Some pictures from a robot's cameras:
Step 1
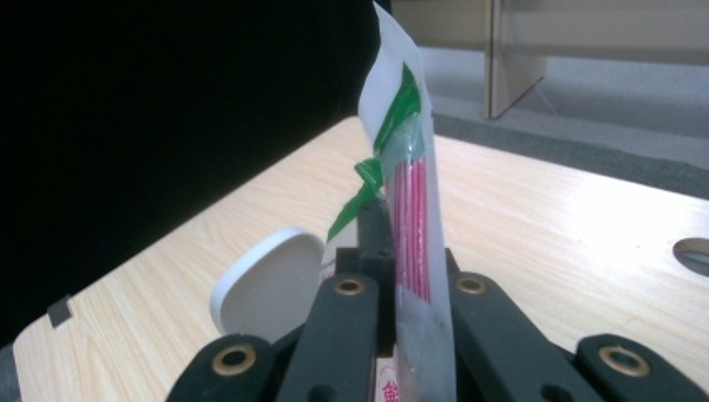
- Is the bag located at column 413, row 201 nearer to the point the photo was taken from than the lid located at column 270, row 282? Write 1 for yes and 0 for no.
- 1
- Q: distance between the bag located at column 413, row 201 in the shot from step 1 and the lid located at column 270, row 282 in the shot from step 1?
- 5.5 in.
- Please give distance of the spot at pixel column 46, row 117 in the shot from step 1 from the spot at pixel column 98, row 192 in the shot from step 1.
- 6.5 in.
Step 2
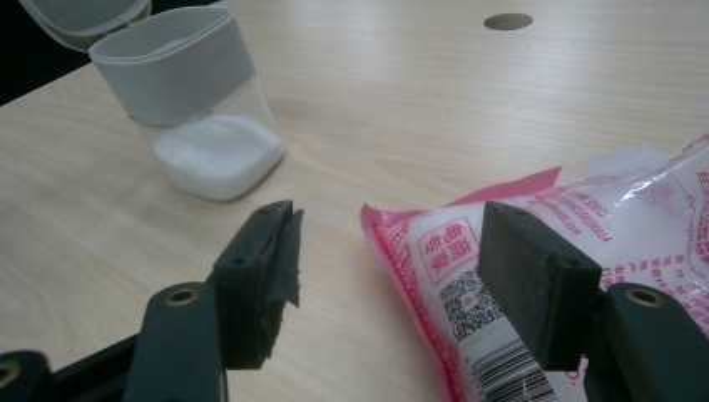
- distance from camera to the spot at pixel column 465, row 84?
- 12.3 in.
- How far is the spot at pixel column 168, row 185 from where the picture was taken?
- 11.2 in.
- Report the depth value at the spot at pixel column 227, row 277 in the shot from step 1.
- 7.2 in.
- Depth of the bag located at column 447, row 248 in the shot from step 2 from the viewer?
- 5.8 in.
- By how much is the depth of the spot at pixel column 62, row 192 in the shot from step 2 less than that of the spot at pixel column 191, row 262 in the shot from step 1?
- 6.4 in.
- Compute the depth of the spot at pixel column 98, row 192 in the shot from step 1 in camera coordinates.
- 30.1 in.
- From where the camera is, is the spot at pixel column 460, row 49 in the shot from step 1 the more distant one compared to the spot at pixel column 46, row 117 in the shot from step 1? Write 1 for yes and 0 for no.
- 1
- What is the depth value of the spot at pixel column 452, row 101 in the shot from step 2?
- 11.7 in.
